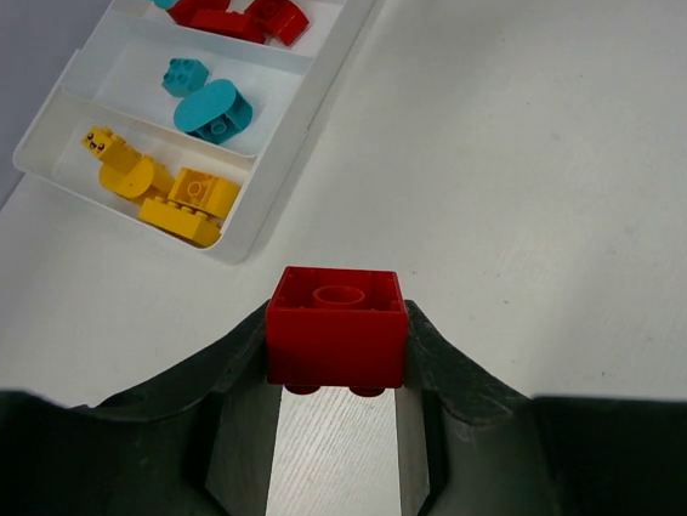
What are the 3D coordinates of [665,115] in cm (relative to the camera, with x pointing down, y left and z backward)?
(-9.9, -22.6, -32.3)

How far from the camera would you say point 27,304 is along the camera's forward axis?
0.461m

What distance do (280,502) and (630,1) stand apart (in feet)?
1.489

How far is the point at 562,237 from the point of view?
323mm

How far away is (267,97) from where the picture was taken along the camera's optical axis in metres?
0.434

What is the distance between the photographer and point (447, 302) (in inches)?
13.20

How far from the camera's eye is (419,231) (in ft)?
1.170

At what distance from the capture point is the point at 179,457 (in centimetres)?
6.1

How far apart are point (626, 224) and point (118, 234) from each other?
425mm

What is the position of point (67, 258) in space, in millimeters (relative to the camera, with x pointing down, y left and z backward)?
(0, 267, -461)

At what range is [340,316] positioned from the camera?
105 millimetres

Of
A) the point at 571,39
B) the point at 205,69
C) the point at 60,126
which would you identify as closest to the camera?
the point at 571,39

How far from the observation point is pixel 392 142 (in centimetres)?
38.5

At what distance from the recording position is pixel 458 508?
0.062m

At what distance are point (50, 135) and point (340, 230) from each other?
330mm

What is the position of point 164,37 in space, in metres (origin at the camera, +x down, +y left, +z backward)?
(-0.227, 0.184, -0.487)

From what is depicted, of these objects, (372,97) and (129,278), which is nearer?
(372,97)

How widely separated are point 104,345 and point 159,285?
0.071 meters

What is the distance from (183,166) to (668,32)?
40.8 centimetres

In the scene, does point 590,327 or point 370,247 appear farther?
point 370,247

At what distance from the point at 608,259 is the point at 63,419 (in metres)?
0.335

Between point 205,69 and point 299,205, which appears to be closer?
point 299,205

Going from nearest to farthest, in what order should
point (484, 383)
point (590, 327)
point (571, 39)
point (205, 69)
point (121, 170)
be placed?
1. point (484, 383)
2. point (590, 327)
3. point (571, 39)
4. point (121, 170)
5. point (205, 69)
